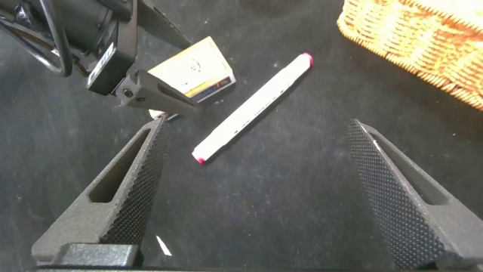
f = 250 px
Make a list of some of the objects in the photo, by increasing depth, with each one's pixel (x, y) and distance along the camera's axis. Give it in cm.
1. wicker basket: [440, 42], 18.6 cm
2. white marker pen: [283, 80], 23.8 cm

